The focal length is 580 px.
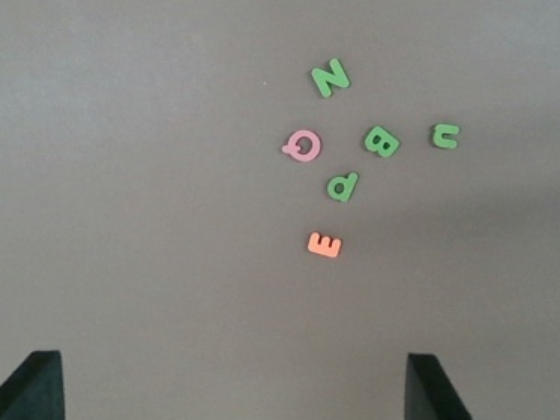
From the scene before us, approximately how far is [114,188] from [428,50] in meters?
0.356

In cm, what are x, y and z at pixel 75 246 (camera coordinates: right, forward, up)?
(-21.9, 62.4, -3.9)

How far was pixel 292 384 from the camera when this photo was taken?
65.3cm

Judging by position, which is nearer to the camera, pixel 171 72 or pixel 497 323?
pixel 171 72

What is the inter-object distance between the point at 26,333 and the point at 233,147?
0.308 metres

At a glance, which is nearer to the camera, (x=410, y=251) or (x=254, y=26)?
(x=254, y=26)

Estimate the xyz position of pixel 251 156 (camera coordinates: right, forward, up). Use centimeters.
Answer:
(-3.0, 60.6, 5.6)

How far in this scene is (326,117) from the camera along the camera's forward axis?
1.964ft

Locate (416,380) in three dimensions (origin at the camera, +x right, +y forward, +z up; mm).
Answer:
(33, 144, -41)

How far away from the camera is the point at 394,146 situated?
59.9 centimetres

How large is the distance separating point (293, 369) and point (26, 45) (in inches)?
17.57

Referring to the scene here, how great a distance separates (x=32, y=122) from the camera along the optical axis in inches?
23.62

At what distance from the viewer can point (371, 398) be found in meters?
0.656

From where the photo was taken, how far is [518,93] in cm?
59.4

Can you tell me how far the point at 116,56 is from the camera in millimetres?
587

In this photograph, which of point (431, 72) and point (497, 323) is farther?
point (497, 323)

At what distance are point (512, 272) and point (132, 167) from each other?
418mm

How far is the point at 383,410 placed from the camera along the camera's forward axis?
658 mm

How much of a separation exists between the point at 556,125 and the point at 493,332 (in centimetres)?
23.0

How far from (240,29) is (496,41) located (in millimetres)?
261

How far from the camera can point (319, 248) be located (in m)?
0.617
